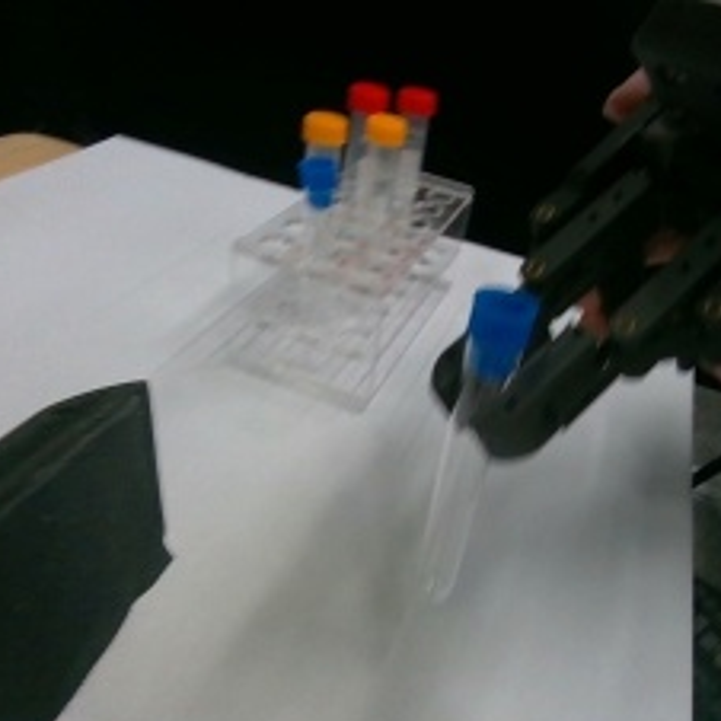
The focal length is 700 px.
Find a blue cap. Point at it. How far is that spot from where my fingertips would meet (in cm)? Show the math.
Where the fingertips would meet: at (489, 430), depth ~ 11.4 cm
Blue cap: at (502, 314), depth ~ 17.9 cm
Ahead = object depth - fingertip depth = 17.9 - 11.4 = 6.5 cm
Right of the fingertips ~ 0.9 cm
Down from the fingertips ~ -2.6 cm
Straight-line distance = sqrt(ahead**2 + right**2 + down**2) = sqrt(6.5**2 + 0.9**2 + (-2.6)**2) = 7.1 cm
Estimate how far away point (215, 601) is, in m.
0.26
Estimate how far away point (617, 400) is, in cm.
41.4
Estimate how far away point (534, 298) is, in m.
0.18
